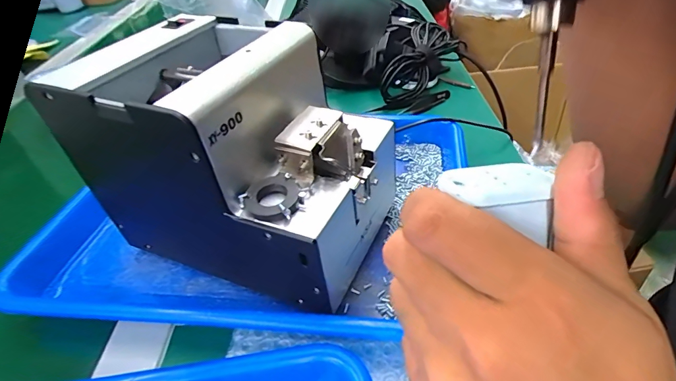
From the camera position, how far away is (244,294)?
276 millimetres

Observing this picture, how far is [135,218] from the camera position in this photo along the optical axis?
29.5cm

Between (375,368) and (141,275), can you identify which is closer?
(375,368)

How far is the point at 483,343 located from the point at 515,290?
1.7cm

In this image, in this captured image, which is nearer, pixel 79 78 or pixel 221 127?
pixel 221 127

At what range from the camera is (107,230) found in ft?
1.10

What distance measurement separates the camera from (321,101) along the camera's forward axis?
28.4cm

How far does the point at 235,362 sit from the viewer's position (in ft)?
0.71

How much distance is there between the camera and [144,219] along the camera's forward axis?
297 millimetres

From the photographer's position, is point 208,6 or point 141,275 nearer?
point 141,275

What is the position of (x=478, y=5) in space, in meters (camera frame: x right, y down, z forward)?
(0.655, -0.864, 1.780)

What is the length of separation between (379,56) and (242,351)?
1.236ft

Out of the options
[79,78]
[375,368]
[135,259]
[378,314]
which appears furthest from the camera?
[135,259]

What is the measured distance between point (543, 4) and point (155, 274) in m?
0.29

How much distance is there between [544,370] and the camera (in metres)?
0.10

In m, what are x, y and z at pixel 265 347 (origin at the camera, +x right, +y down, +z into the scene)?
(-0.045, 0.098, 0.246)

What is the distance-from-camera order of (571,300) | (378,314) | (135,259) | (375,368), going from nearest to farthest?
(571,300) → (375,368) → (378,314) → (135,259)

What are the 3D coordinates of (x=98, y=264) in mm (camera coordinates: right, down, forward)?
(-185, 57, 313)

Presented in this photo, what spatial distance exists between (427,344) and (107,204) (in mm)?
250

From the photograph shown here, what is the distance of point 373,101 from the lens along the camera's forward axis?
0.47 metres

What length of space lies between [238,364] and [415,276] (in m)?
0.13

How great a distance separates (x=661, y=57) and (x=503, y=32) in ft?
5.74

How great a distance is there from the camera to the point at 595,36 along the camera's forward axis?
17.8 cm
